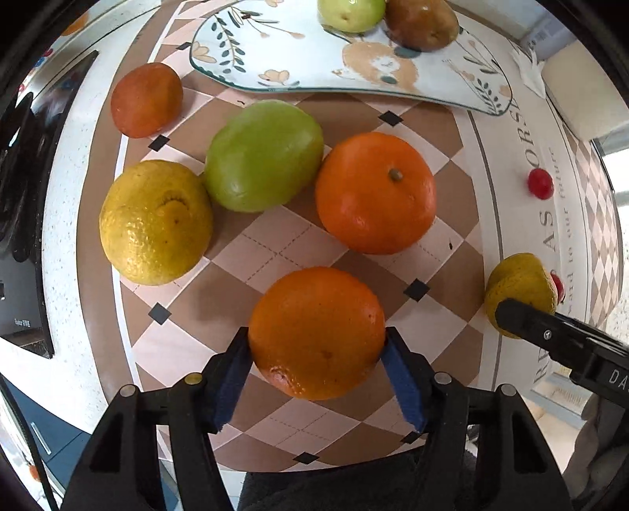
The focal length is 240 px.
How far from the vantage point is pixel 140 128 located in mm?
103

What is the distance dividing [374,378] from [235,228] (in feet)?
0.418

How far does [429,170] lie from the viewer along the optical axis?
101 mm

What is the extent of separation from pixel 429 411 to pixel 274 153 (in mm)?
111

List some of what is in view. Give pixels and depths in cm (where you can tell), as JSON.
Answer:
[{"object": "green apple", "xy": [350, 13]}, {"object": "oval patterned plate", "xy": [274, 59]}, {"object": "brown fruit", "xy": [420, 23]}, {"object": "green fruit", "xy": [263, 155], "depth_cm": 8.8}, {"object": "chequered mat", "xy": [271, 243], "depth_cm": 13.6}, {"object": "small dark orange fruit", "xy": [146, 100], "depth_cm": 8.9}]

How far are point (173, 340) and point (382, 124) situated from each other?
20.1 cm

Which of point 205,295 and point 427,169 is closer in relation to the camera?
point 427,169

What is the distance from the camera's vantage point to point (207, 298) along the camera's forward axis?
13.3 centimetres

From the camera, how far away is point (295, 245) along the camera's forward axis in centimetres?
13.7

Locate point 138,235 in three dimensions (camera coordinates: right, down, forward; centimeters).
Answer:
(-7.1, -1.2, 7.6)

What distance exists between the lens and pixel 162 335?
13.1 centimetres

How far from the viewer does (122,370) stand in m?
0.127

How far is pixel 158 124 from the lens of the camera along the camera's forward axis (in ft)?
0.360

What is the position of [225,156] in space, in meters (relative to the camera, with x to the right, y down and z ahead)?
(-0.038, -0.046, 0.088)

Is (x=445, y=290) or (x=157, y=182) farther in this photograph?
(x=445, y=290)

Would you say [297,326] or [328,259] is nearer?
[297,326]

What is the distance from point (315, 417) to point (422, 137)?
8.19 inches

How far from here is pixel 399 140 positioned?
9.9cm
